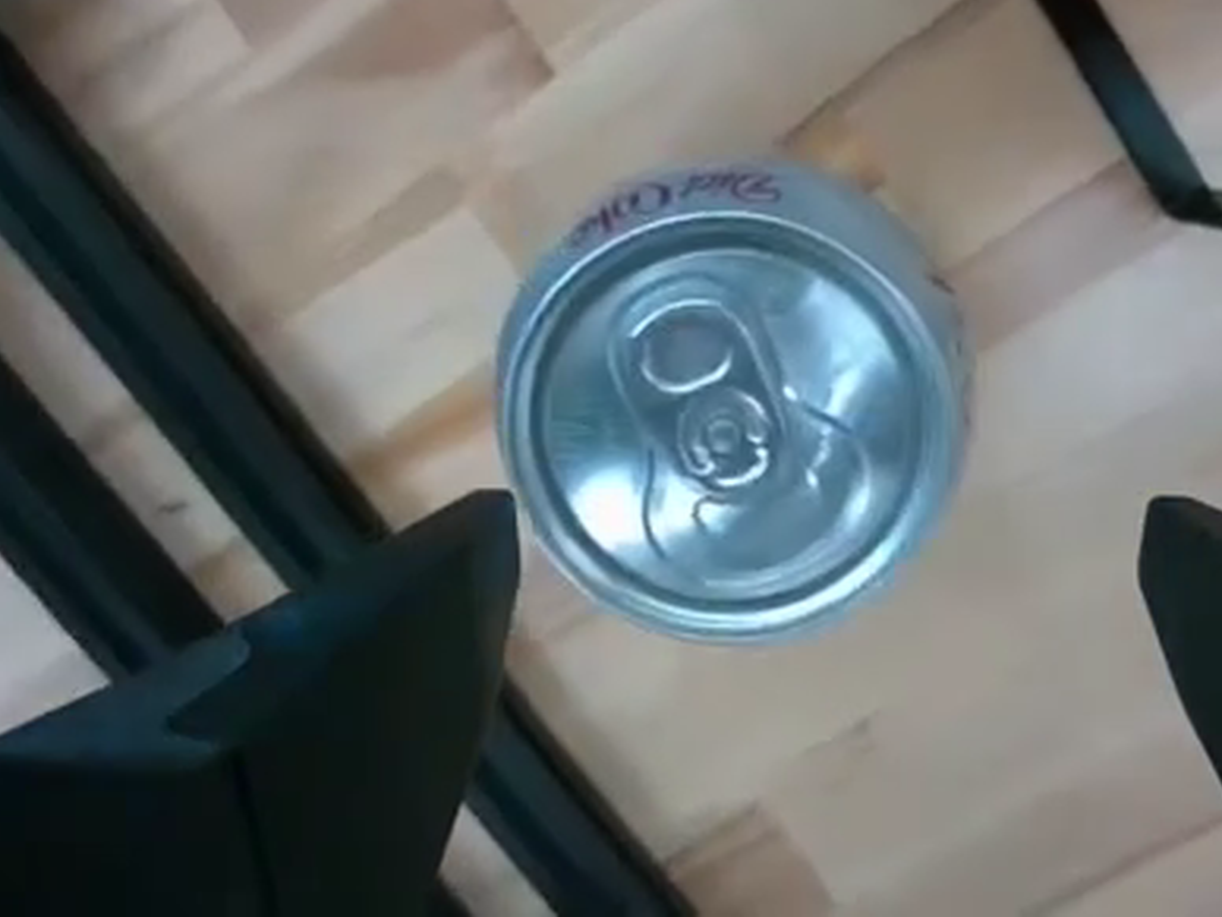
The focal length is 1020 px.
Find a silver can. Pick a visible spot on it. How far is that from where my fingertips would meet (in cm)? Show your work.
Where the fingertips would meet: at (834, 537), depth ≈ 11.0 cm
Silver can: at (735, 354), depth ≈ 12.1 cm
Ahead = object depth − fingertip depth = 12.1 − 11.0 = 1.1 cm
Right of the fingertips ≈ -1.1 cm
Down from the fingertips ≈ -2.0 cm
Total distance = √(ahead² + right² + down²) = √(1.1² + (-1.1)² + (-2.0)²) = 2.5 cm
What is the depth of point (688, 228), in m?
0.120
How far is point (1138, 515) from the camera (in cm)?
25.3
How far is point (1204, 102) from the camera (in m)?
0.230
